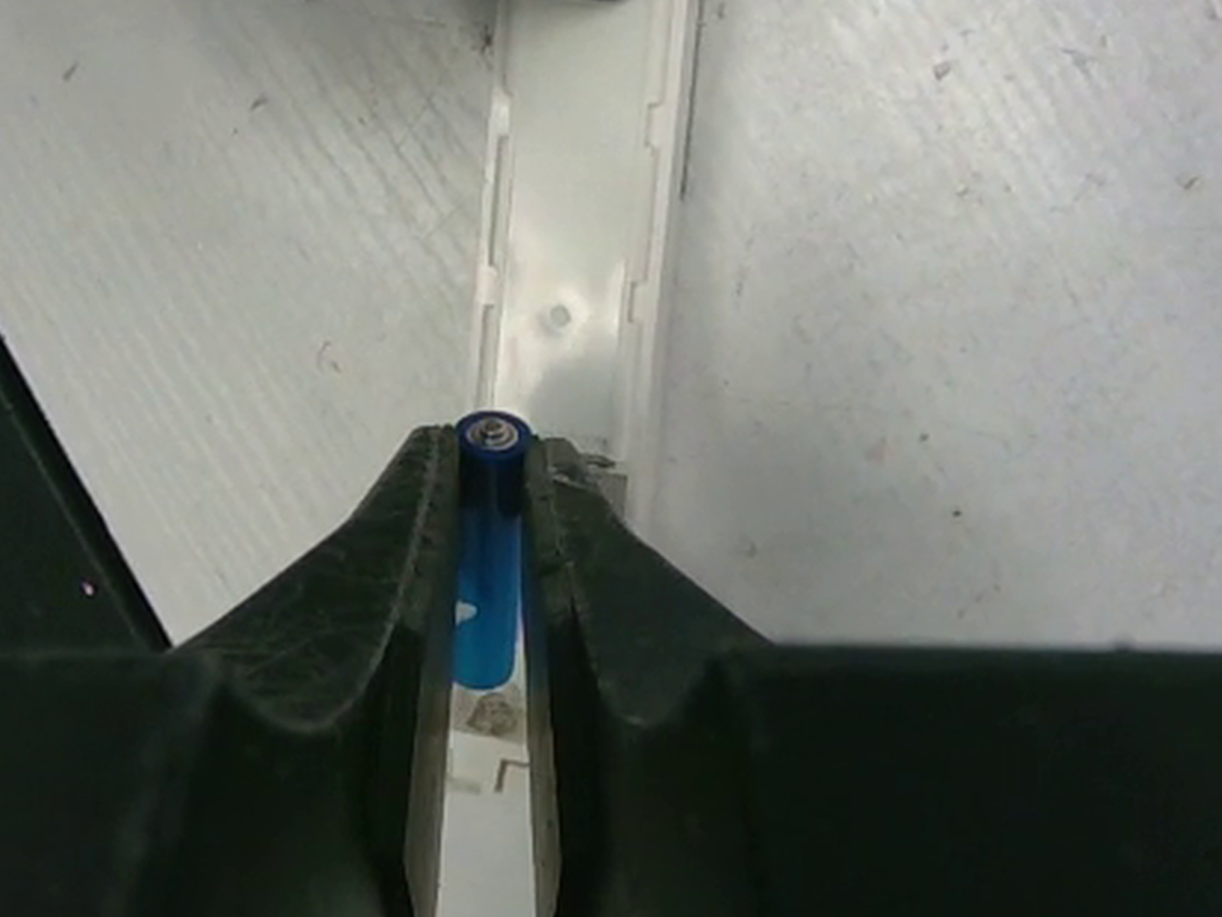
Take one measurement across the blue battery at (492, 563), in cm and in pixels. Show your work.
Actual span ~ 3.7 cm
Edge pixels: (489, 688), (496, 413)
Span in pixels = sqrt((496 - 489)**2 + (688 - 413)**2) = 275 px
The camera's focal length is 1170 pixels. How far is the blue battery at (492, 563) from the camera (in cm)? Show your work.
Distance from the camera = focal length * actual span / span in pixels = 1170 * 3.7 / 275 = 15.7 cm
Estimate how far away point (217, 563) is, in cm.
22.2
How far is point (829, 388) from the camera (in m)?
0.19
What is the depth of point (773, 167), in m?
0.19
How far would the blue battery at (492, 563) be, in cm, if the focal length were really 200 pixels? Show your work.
Distance from the camera = focal length * actual span / span in pixels = 200 * 3.7 / 275 = 2.7 cm
